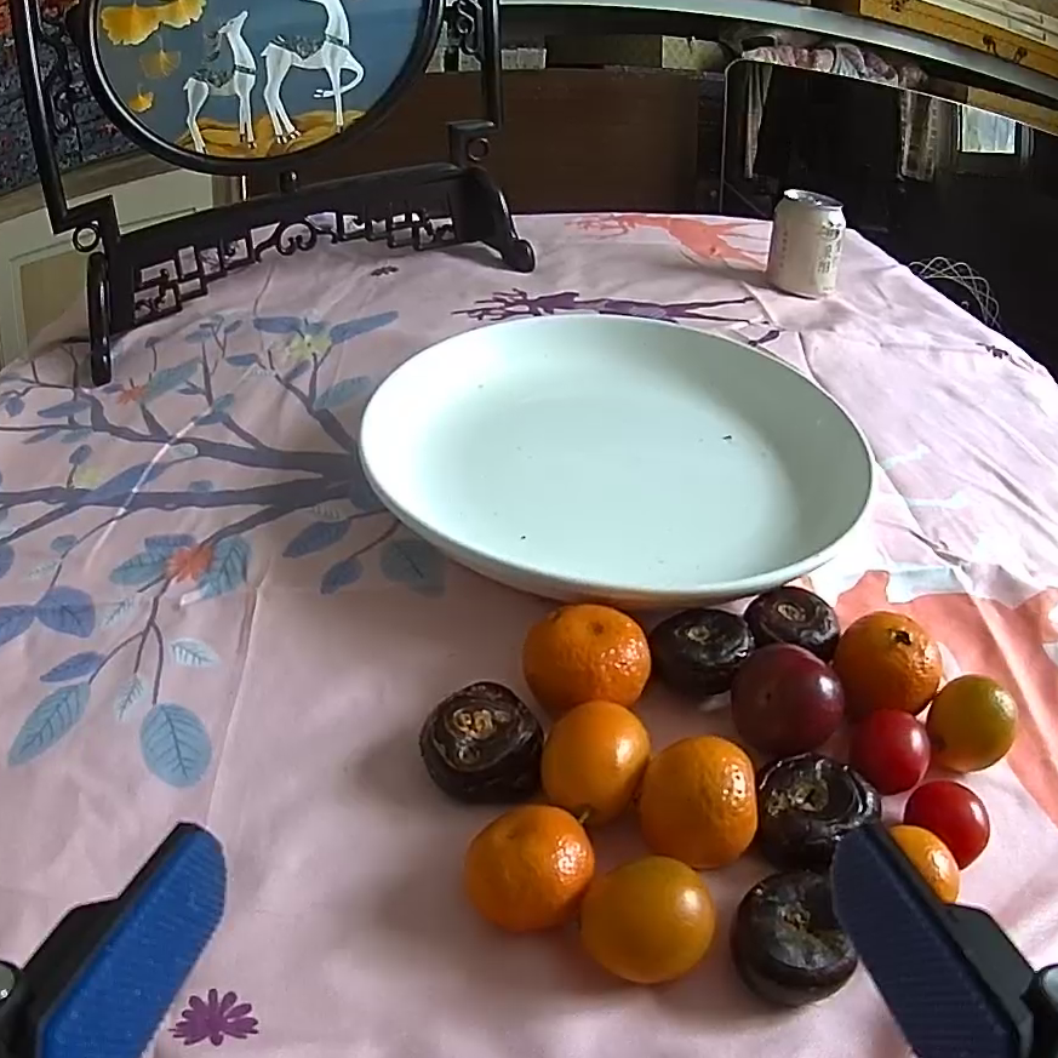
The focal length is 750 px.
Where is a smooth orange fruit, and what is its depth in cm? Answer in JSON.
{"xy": [527, 864], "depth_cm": 20.0}
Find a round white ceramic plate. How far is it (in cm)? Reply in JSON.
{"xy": [616, 459], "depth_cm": 37.8}
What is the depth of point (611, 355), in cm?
44.2
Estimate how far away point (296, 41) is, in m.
0.450
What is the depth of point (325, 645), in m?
0.292
